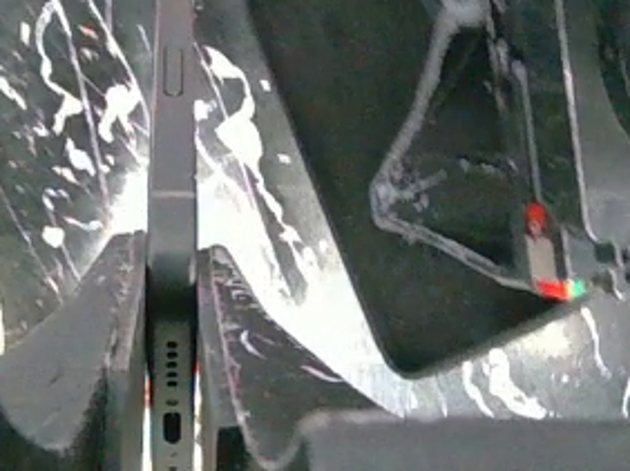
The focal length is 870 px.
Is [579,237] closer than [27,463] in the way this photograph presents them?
No

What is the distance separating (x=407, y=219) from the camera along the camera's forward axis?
9.32 inches

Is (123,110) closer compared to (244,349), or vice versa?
(244,349)

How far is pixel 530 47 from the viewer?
170 mm

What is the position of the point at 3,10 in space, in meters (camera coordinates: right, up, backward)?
(-0.115, 0.083, -0.304)

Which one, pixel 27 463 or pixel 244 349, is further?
pixel 244 349

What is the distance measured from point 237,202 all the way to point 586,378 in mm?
162

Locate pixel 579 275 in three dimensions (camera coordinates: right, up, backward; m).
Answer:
(0.051, -0.007, -0.181)

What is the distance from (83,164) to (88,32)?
50 millimetres

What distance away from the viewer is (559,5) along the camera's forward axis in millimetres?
163

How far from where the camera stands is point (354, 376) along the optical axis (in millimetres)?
91

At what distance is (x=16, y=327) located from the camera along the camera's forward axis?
1.017 feet

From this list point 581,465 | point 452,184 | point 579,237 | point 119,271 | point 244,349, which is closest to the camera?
point 581,465

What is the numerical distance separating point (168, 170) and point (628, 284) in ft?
0.346

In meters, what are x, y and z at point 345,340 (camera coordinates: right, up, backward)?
(0.011, -0.040, -0.349)

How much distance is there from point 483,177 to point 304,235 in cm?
13.6

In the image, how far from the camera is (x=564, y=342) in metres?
0.377

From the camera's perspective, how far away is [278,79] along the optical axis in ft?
1.101

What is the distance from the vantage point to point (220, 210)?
0.332m

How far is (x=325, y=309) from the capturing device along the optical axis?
34.5 cm

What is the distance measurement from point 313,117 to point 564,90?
0.164 metres

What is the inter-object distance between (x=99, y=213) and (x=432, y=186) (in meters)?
0.140

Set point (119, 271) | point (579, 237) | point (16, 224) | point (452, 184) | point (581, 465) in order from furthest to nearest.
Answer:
point (16, 224), point (452, 184), point (579, 237), point (119, 271), point (581, 465)
